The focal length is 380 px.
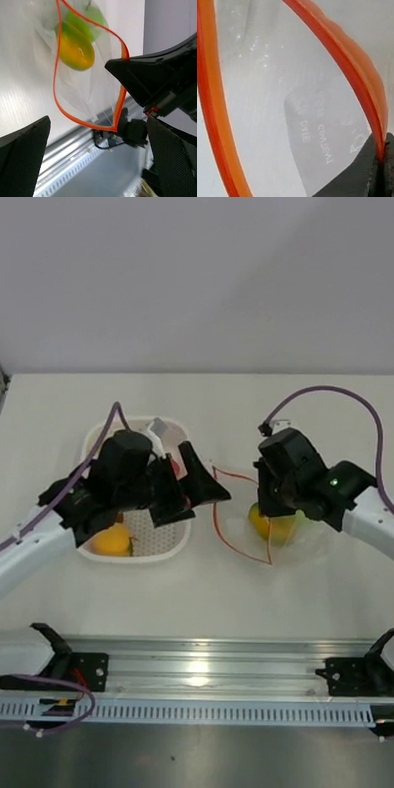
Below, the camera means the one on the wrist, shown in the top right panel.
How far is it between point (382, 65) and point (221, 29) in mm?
149

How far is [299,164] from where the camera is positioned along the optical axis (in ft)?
1.192

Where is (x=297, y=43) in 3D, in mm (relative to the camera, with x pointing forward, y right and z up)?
(341, 1, 50)

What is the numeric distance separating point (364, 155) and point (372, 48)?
0.198 m

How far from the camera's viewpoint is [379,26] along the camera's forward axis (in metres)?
0.312

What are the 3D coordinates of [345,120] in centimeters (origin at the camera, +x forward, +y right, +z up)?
(33.9, 4.3, -1.8)

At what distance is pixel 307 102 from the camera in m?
0.349

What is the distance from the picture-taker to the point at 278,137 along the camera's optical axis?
36.6 centimetres

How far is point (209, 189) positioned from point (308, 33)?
19.2 centimetres

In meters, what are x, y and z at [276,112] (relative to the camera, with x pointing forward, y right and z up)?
(0.362, -0.018, -0.011)

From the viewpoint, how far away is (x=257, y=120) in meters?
0.371

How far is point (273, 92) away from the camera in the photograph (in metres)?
0.359

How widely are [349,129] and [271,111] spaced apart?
75mm

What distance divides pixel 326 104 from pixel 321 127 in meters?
0.022

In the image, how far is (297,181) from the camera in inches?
14.47

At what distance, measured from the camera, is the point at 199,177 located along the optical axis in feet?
1.336

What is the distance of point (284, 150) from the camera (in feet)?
1.202

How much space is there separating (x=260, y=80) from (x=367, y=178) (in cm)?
26.2
